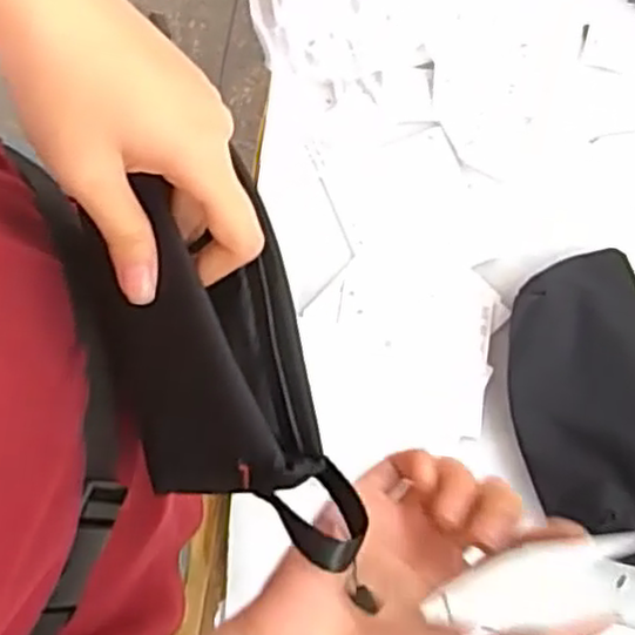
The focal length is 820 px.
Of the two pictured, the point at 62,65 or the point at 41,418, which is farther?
the point at 41,418

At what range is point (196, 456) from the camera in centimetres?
32.9

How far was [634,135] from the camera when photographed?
1.868ft

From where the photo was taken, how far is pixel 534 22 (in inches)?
22.14

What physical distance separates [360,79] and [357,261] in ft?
0.427

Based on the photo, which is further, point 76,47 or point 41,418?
point 41,418

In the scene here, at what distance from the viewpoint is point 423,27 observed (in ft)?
1.826

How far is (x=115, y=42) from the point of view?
0.921 ft

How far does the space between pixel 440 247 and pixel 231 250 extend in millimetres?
272

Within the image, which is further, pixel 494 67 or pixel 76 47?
pixel 494 67

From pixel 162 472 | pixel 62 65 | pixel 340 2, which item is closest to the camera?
pixel 62 65

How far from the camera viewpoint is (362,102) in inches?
22.59

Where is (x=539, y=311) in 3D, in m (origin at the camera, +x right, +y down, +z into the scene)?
(0.137, -0.004, 0.509)

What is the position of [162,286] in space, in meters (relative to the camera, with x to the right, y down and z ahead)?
(-0.061, -0.013, 0.326)

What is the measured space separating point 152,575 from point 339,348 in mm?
198

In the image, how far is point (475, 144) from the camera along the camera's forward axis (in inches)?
22.26

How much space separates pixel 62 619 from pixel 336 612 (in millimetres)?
123

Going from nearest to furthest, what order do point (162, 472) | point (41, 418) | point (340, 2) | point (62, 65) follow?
point (62, 65)
point (41, 418)
point (162, 472)
point (340, 2)

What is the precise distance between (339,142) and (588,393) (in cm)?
23.4

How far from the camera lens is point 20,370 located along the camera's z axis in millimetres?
297

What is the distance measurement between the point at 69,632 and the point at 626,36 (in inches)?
20.11

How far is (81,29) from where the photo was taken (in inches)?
10.79

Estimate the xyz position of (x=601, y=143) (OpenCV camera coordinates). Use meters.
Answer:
(0.200, -0.122, 0.565)
